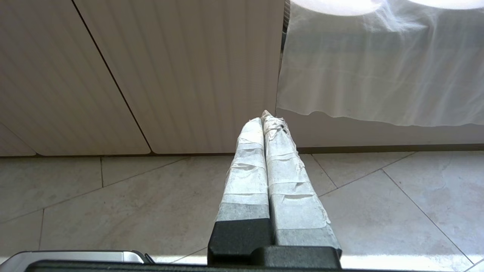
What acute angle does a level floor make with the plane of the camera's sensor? 40°
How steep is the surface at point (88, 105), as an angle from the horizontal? 89°
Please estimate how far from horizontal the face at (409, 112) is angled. 87°
